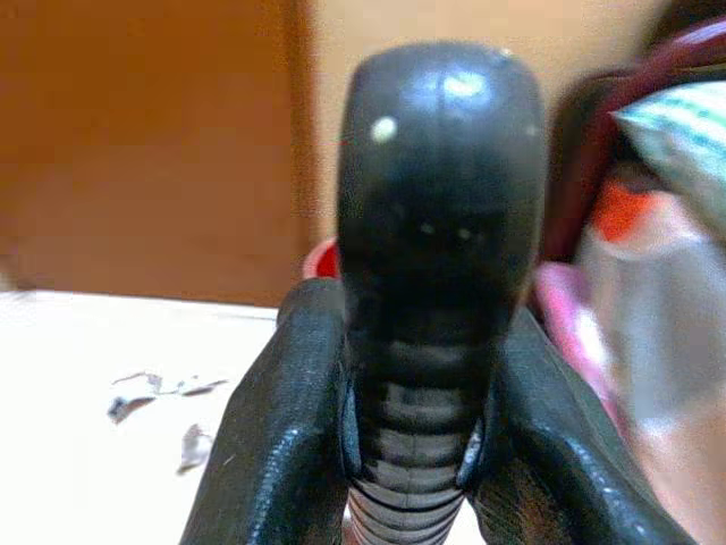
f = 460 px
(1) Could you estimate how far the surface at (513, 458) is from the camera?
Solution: 2 in.
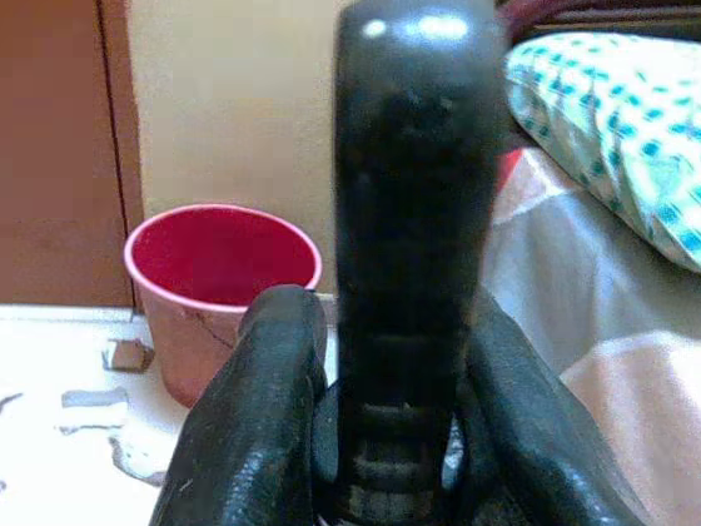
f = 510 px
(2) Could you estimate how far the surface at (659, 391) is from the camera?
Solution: 16 in.
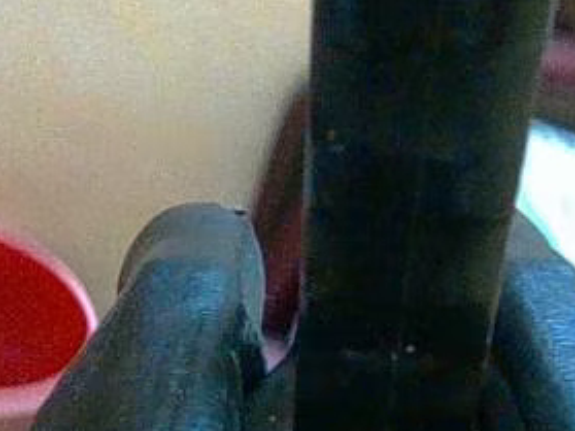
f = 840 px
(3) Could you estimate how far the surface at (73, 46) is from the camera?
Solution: 33 in.
